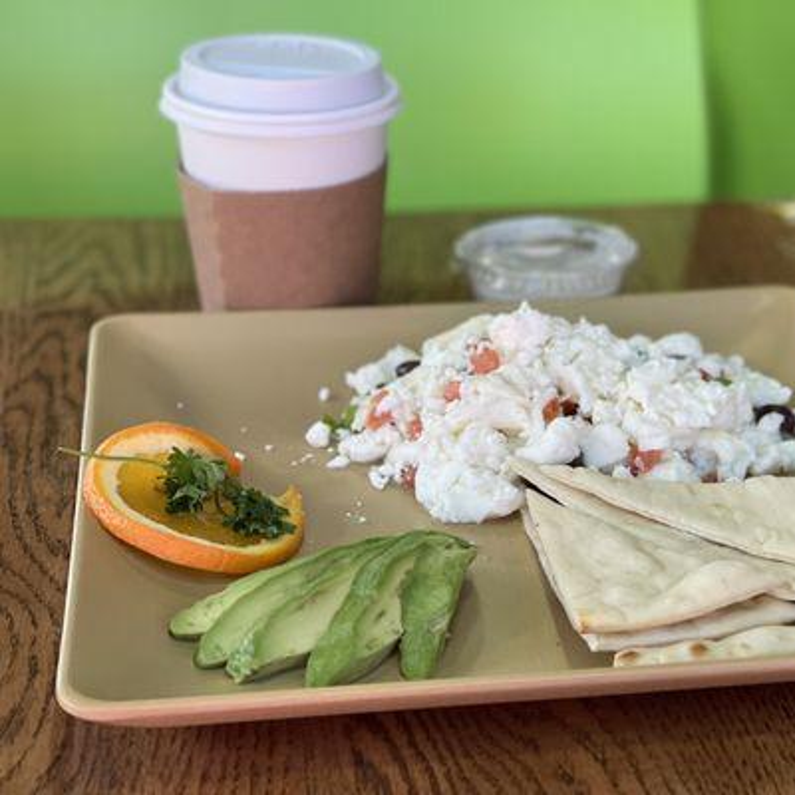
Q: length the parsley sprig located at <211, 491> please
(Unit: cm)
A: 7.8 cm.
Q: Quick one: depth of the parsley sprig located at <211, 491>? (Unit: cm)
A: 62.5 cm.
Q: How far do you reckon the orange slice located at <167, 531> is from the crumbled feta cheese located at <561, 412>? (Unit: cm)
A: 14.9 cm.
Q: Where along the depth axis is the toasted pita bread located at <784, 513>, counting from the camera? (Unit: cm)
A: 62.9 cm.
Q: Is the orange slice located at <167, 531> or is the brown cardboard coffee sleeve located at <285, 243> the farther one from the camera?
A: The brown cardboard coffee sleeve.
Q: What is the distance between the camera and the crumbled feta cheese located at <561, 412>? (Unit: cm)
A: 68.1 cm.
